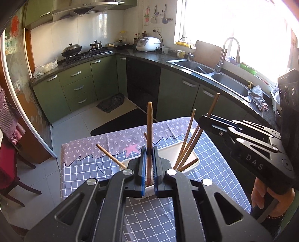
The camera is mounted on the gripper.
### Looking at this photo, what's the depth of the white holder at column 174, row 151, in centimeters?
About 22.6 cm from the camera.

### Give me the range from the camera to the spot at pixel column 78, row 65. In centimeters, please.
Somewhere near 114.5 cm.

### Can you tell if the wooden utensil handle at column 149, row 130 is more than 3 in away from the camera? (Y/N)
Y.

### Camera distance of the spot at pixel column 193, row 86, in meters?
0.784 m or so.

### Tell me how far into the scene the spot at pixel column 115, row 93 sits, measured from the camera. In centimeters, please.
About 185.1 cm from the camera.

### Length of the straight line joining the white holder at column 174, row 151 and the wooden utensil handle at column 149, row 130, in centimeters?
Somewhere around 13.0 cm.

